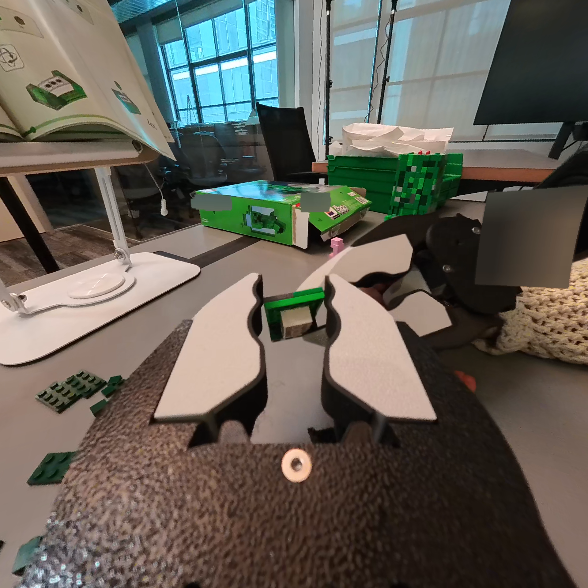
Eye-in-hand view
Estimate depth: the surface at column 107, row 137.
That's 27.5 centimeters.
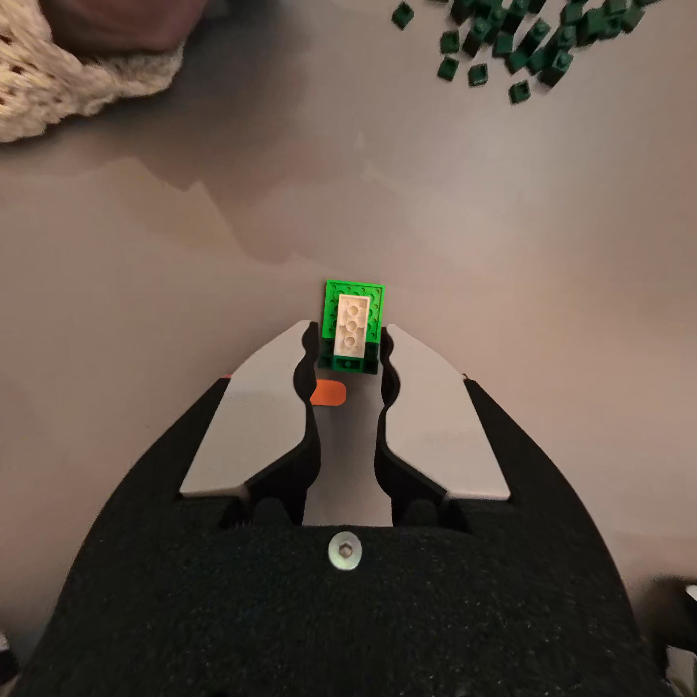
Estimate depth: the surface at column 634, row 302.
That's 16.3 centimeters.
